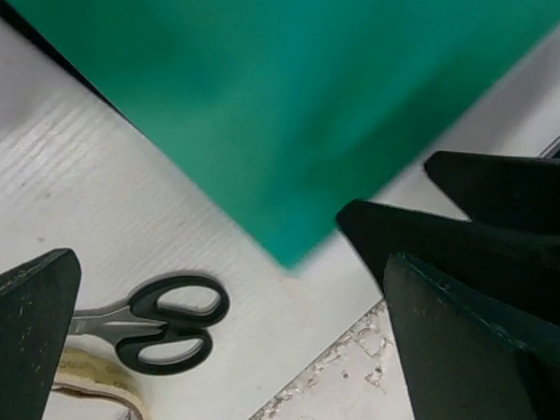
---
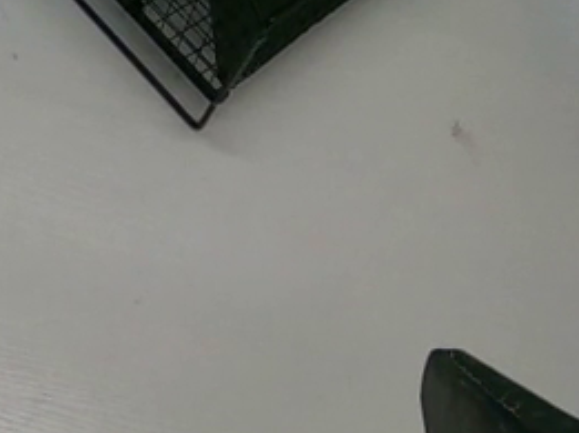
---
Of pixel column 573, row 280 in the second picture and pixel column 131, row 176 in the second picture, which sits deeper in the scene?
Pixel column 573, row 280 in the second picture, I'd say.

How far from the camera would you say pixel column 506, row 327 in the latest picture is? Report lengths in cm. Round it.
Pixel column 506, row 327 in the latest picture sits about 54 centimeters away.

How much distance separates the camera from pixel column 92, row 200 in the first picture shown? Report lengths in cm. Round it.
The camera is 21 centimeters from pixel column 92, row 200 in the first picture shown.

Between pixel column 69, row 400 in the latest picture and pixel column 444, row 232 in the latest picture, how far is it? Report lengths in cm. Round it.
Estimated: 25 centimeters.

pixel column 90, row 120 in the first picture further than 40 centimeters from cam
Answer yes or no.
No.

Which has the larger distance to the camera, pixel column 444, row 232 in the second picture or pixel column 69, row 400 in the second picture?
Pixel column 444, row 232 in the second picture.

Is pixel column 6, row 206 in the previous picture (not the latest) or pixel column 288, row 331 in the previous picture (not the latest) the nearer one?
Pixel column 6, row 206 in the previous picture (not the latest), by the look of it.

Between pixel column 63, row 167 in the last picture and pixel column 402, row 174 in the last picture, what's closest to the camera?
The closer one is pixel column 63, row 167 in the last picture.

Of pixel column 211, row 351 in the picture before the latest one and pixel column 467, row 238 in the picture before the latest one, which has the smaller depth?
Pixel column 467, row 238 in the picture before the latest one is in front.

